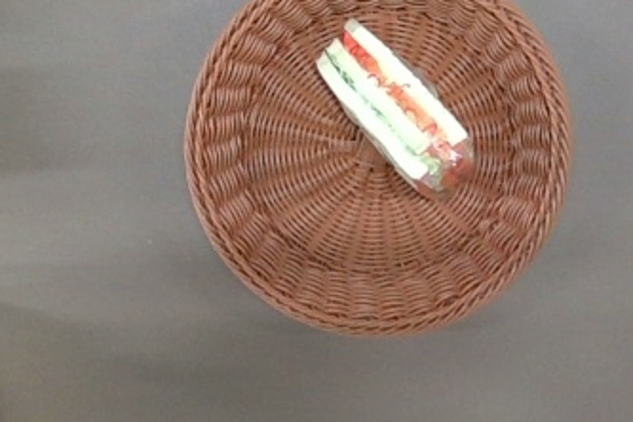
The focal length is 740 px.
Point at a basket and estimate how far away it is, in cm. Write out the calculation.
Pixel: (303, 208)
Edge pixels: (187, 142), (569, 142)
Apparent size = 569 - 187 = 382 px
Actual size ≈ 28.8 cm
Depth = focal length · actual size / apparent size = 740 · 28.8 / 382 = 55.8 cm
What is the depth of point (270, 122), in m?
0.599
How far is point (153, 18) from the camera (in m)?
0.598
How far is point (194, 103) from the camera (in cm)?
55.6
